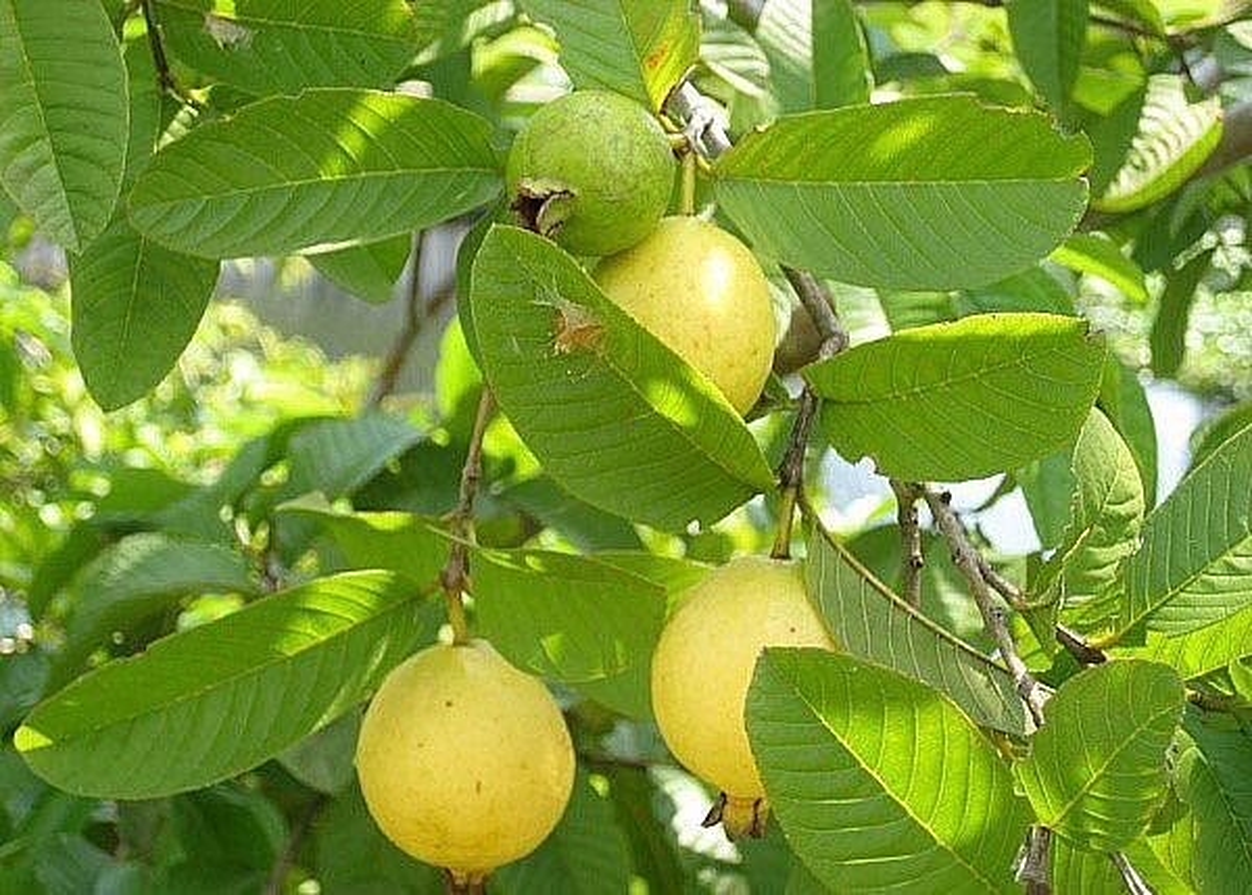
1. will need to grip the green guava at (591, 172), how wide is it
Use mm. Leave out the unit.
43
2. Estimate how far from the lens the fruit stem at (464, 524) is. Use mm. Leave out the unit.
761
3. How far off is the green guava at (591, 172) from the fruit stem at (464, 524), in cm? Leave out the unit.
13.4
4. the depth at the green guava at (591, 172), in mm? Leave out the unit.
672
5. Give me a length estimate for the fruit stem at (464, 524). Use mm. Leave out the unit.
74
